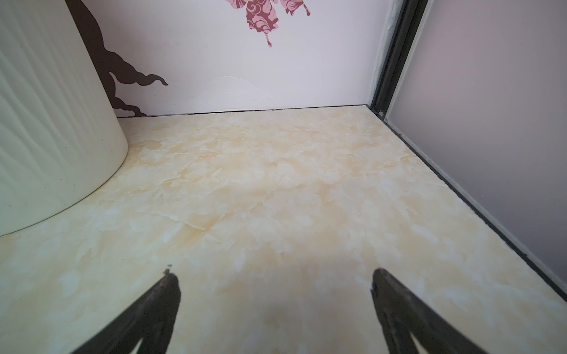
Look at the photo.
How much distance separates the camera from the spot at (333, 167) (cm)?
The spot at (333, 167) sits about 29 cm away.

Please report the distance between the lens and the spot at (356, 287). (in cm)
Looks like 18 cm.

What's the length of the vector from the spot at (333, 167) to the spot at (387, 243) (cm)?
approx 12 cm

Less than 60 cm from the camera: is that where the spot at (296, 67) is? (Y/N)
Y.

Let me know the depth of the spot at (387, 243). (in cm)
It's about 21 cm away.

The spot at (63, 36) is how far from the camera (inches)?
About 8 in.

